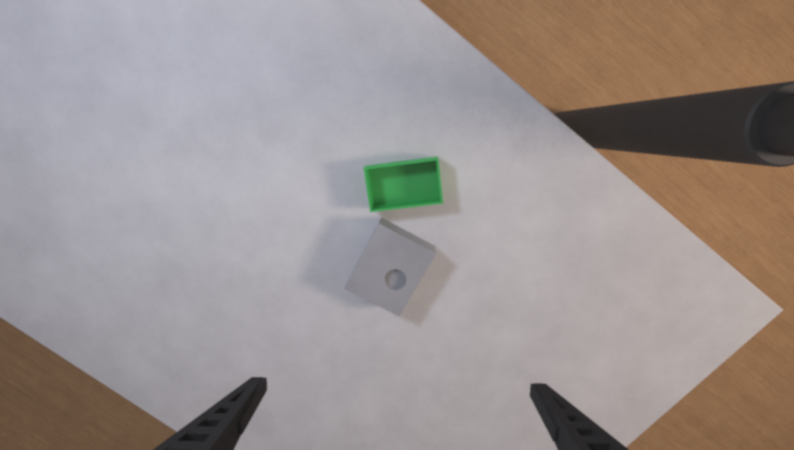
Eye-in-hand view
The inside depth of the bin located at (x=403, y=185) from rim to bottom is 25 millimetres.
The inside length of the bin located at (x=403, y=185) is 80 millimetres.
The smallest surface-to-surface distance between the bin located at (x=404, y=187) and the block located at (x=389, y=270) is 13 millimetres.
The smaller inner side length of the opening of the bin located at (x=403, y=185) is 47 millimetres.
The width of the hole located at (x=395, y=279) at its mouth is 26 millimetres.
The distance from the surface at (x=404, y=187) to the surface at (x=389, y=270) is 101 millimetres.
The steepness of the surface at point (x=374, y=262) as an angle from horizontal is 0 degrees.
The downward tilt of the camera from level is 76 degrees.
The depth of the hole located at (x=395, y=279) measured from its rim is 6 millimetres.
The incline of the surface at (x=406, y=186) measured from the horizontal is 0 degrees.
